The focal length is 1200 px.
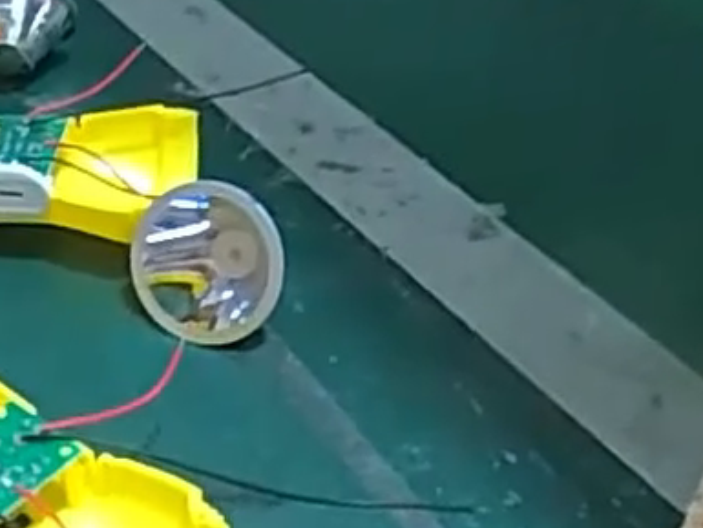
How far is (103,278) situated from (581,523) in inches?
5.92

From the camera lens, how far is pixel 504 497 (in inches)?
12.06

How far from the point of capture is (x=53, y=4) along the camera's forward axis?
0.423m

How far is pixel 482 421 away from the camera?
324 mm

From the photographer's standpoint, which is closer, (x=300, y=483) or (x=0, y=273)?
(x=300, y=483)

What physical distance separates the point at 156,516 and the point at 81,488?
2.1cm

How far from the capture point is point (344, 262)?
370 millimetres

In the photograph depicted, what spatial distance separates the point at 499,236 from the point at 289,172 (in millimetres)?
71

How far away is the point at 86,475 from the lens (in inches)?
10.82

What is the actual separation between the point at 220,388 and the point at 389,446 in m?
0.048

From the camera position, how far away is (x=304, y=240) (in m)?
0.378

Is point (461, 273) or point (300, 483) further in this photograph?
point (461, 273)

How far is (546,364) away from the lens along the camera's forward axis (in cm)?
34.2

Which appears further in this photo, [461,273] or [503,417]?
[461,273]

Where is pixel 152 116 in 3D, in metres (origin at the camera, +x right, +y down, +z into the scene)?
(-0.063, -0.047, 0.374)

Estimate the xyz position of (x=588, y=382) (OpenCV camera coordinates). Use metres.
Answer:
(0.063, 0.032, 0.337)

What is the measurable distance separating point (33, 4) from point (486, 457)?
0.227 meters

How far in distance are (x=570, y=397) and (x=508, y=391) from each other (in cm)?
1.6

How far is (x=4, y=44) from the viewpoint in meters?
0.407

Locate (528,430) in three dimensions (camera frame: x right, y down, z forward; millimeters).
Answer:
(46, 43, 324)

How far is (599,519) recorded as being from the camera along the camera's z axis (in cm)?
30.3
